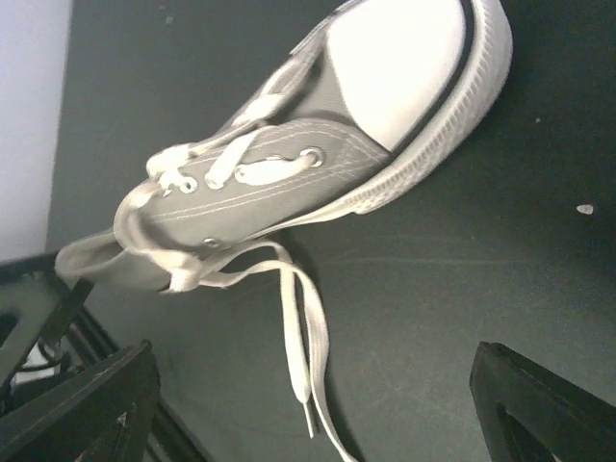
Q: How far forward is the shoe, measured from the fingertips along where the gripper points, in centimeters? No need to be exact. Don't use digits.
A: seven centimetres
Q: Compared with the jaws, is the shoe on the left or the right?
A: right
